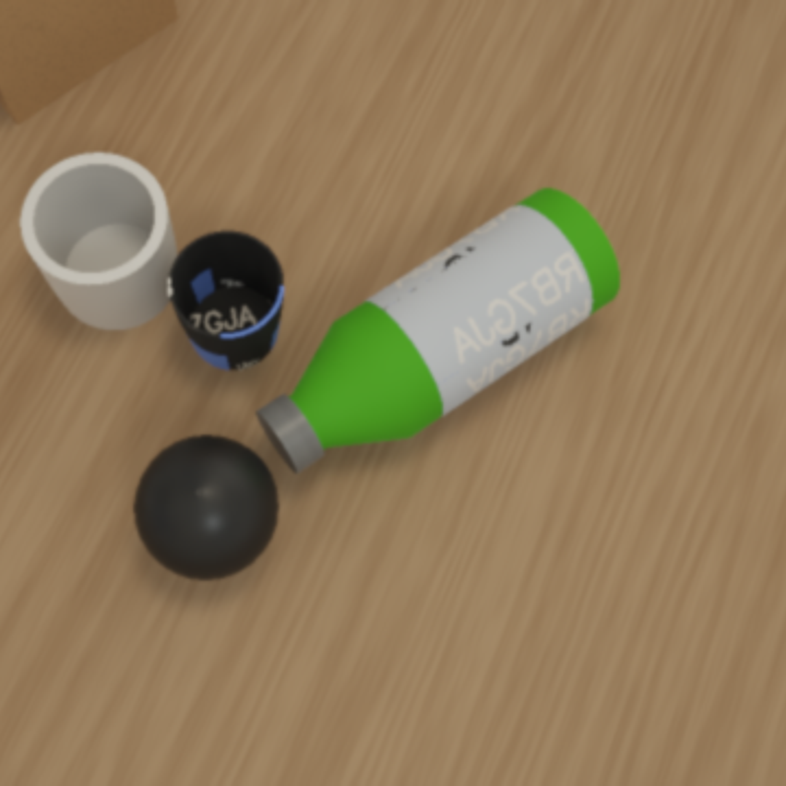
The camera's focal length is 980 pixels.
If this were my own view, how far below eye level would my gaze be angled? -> about 72 deg
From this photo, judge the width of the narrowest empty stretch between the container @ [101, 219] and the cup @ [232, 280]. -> about 8 millimeters
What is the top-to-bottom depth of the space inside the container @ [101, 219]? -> about 51 millimeters
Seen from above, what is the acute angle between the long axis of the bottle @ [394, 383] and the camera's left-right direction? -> about 36 deg
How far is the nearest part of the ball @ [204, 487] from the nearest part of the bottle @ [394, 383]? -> about 9 millimeters
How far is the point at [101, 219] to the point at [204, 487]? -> about 152 millimeters
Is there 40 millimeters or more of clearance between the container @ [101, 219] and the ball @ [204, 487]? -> yes
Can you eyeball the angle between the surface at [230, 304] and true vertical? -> about 90 deg
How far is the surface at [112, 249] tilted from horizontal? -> about 0 deg
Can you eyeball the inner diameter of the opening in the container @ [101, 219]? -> about 49 millimeters
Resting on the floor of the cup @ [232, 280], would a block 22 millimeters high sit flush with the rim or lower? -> yes
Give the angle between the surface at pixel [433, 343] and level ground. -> about 16 deg
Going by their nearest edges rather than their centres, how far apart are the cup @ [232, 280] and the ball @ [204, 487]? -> about 36 millimeters
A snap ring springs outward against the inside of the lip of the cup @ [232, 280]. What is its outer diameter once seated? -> about 44 millimeters
